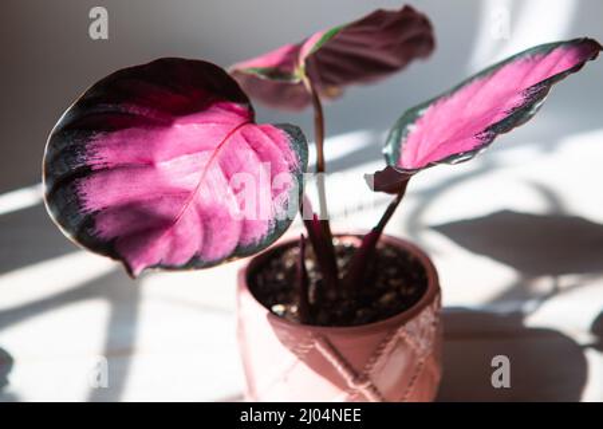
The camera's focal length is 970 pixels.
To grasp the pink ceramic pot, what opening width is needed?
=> 11.8 cm.
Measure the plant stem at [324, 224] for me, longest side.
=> 13.1 cm.
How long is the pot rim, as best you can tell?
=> 11.9 cm.
